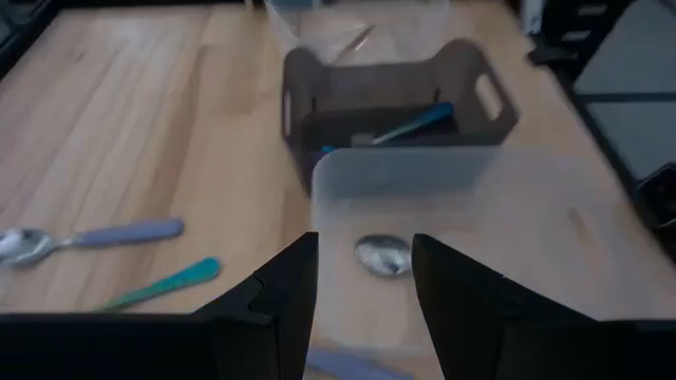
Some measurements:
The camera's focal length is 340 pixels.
Question: After mirroring the image left-to-right, would the teal-handled spoon at (203, 270) sit to the right or left of the silver spoon at (26, 244)?
Answer: left

Question: Suppose a light puff of air blows the teal-handled spoon at (203, 270) slightly toward the camera's left. Do the teal-handled spoon at (203, 270) and the silver spoon at (26, 244) end up further apart or closer together?
Answer: closer together

